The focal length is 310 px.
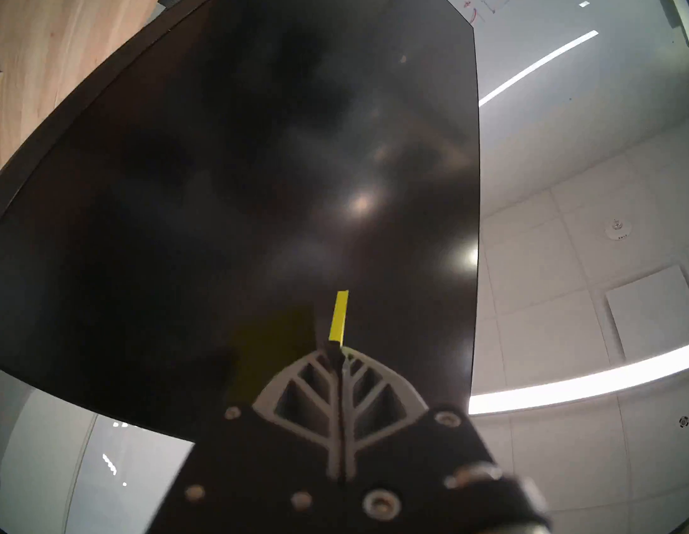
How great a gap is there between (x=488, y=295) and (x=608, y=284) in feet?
2.50

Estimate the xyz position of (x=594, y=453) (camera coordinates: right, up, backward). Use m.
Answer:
(1.228, -0.912, -1.236)

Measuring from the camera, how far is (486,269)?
90.09 inches

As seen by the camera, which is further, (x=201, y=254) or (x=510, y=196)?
(x=510, y=196)

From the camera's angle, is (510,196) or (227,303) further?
(510,196)

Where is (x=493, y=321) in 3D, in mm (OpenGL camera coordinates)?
(1018, -368, -2039)

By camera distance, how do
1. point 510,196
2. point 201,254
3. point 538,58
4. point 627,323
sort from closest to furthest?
point 201,254 → point 627,323 → point 538,58 → point 510,196

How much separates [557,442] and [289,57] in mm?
1964

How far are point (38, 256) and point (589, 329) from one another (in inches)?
83.72

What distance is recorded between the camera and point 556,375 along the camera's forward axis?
1581 mm

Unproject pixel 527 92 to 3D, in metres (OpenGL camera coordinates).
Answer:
(1.121, 1.063, -1.699)

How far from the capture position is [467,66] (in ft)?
1.58

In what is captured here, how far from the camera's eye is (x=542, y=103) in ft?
5.68

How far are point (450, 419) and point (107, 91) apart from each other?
22.3 cm

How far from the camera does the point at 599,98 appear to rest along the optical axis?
1.60m

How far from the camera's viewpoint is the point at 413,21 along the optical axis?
0.41 metres

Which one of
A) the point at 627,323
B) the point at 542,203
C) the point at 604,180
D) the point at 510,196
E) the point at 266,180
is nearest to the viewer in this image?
the point at 266,180

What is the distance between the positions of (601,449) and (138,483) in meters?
2.63

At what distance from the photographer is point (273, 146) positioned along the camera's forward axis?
0.21 meters

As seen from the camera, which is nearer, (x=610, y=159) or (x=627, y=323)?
(x=627, y=323)

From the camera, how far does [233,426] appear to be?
7.0cm

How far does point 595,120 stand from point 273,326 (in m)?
2.48

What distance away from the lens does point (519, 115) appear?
183.0cm
